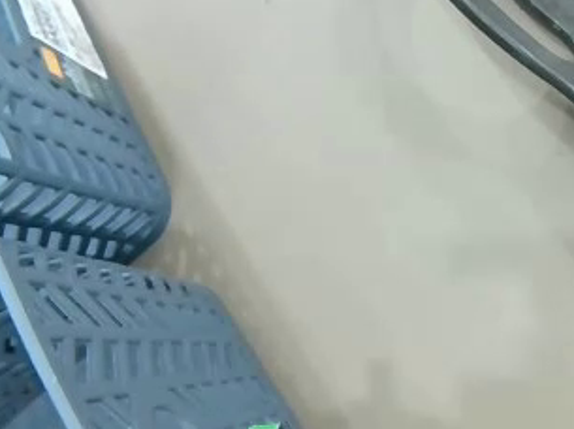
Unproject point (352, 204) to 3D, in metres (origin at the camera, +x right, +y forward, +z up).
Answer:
(0.025, 0.264, 0.004)

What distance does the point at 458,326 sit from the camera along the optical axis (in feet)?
0.791

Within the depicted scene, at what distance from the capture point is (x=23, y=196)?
206 millimetres

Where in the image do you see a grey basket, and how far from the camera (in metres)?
(95, 396), 0.160 metres

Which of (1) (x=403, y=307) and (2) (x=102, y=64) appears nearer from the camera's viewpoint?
(1) (x=403, y=307)

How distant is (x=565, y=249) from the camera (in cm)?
22.9

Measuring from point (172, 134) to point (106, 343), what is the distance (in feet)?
0.456

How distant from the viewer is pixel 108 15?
32.9 centimetres

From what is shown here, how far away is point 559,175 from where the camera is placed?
0.233m

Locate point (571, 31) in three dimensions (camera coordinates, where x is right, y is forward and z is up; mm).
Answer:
(103, 233, 70)

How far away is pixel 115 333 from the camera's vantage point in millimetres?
189

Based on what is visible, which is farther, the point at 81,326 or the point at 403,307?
the point at 403,307

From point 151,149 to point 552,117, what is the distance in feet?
0.565

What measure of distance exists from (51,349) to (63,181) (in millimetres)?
80

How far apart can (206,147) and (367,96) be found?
74 mm

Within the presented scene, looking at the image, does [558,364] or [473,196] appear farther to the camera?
[473,196]

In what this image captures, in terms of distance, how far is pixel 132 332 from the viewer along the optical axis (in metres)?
0.198

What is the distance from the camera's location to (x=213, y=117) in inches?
11.59
